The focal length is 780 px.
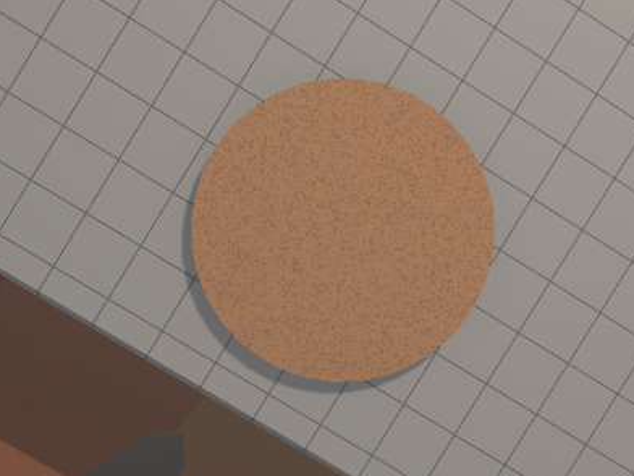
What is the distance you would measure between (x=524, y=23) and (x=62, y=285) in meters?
0.154

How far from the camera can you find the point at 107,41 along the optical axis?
0.226m

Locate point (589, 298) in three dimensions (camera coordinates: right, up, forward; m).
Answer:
(0.082, -0.018, 0.231)

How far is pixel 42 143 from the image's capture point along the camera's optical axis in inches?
8.94

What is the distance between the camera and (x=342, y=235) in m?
0.225

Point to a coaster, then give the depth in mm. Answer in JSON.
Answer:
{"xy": [342, 230], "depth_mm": 225}

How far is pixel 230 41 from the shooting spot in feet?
0.741

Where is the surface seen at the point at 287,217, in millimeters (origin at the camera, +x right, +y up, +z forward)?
(-8, 6, 225)

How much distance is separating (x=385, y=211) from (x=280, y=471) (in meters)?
0.226

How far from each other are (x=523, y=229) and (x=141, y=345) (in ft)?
0.384

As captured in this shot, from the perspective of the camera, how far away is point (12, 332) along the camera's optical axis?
38.0 cm

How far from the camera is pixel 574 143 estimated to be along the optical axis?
22.8 centimetres

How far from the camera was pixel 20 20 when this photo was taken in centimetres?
22.5

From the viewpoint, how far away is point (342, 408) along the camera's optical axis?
0.761 ft
